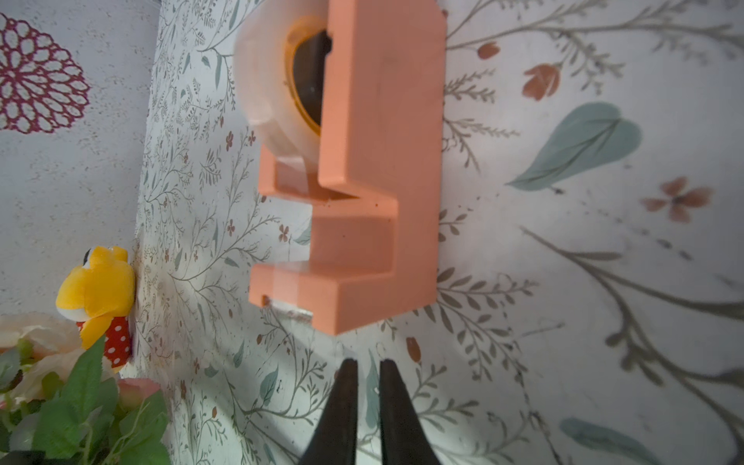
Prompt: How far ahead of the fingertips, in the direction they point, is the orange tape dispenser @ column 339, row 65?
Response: 1.6 cm ahead.

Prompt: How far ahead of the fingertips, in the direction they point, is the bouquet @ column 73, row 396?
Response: 4.5 cm ahead.

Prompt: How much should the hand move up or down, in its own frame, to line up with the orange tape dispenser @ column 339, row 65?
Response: You'd move 9.3 cm up.

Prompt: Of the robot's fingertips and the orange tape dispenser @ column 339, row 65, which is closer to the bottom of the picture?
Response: The robot's fingertips are closer to the bottom edge than the orange tape dispenser @ column 339, row 65.

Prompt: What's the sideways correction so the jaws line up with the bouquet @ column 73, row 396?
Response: Probably 20.0 cm to the left.

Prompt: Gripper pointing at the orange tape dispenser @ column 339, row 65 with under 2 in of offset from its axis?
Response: Nope.

